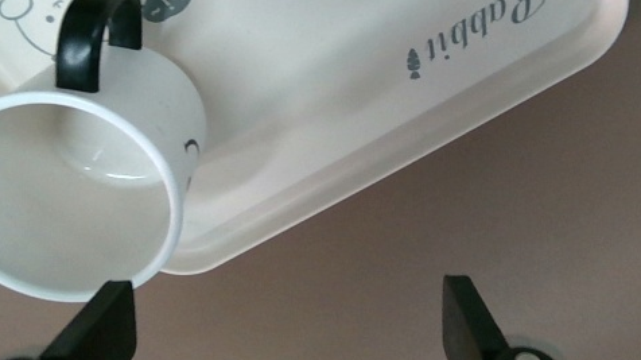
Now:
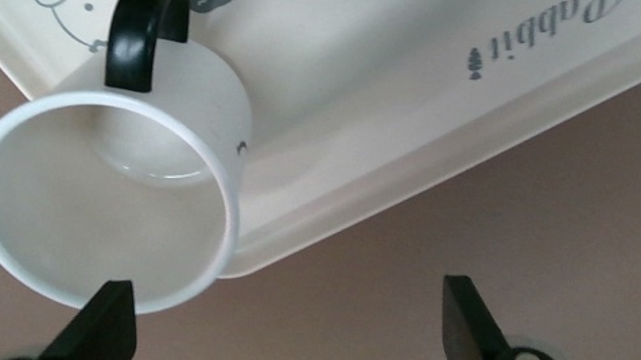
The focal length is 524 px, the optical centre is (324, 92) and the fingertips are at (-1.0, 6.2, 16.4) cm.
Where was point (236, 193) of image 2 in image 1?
[183, 188]
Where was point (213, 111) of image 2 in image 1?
[160, 110]
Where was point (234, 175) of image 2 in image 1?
[180, 171]
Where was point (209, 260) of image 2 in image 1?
[155, 254]
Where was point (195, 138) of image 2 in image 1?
[141, 135]
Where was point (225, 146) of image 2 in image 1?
[171, 142]
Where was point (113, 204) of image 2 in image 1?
[74, 202]
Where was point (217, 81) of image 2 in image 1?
[166, 83]
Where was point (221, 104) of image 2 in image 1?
[169, 104]
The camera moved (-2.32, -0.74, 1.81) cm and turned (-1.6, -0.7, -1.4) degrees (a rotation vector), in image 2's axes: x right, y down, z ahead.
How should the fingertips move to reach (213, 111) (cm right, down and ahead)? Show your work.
In image 1: (160, 110)
Lens distortion: small
With the camera's turn undone = (160, 110) rotated by (1.6, 0.7, 1.4) degrees = (167, 91)
Disparity in x = 167 - 213 = -46 px
Pixels from centre = 167 - 324 = -157 px
Depth = (focal length · move right - pixels from centre · move ahead) / disparity = (524 · (-2.32) - (-157) · 1.81) / (-46) = (-1215.68 - (-284.17)) / (-46) = -931.51 / (-46) = 20.3 cm
Right of the camera = (x - centre x) · depth / focal length = (213 - 324) · 20.3 / 524 = -4.3 cm
Down from the camera = (y - centre y) · depth / focal length = (111 - 92) · 20.3 / 524 = 0.7 cm
Offset = (right, down, depth) - fingertips = (-4.3, 0.7, 20.3) - (-1.0, 6.2, 16.4) = (-3.3, -5.5, 3.9) cm
Is that point where the fingertips would close? no
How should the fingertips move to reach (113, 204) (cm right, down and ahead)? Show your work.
In image 1: (74, 202)
Lens distortion: small
With the camera's turn undone = (74, 202) rotated by (1.6, 0.7, 1.4) degrees = (81, 180)
Disparity in x = 81 - 113 = -32 px
Pixels from centre = 81 - 324 = -243 px
Depth = (focal length · move right - pixels from centre · move ahead) / disparity = (524 · (-2.32) - (-243) · 1.81) / (-32) = (-1215.68 - (-439.83)) / (-32) = -775.85 / (-32) = 24.2 cm
Right of the camera = (x - centre x) · depth / focal length = (113 - 324) · 24.2 / 524 = -9.7 cm
Down from the camera = (y - centre y) · depth / focal length = (204 - 92) · 24.2 / 524 = 5.2 cm
Offset = (right, down, depth) - fingertips = (-9.7, 5.2, 24.2) - (-1.0, 6.2, 16.4) = (-8.7, -1.0, 7.8) cm
Is that point where the fingertips would close? no
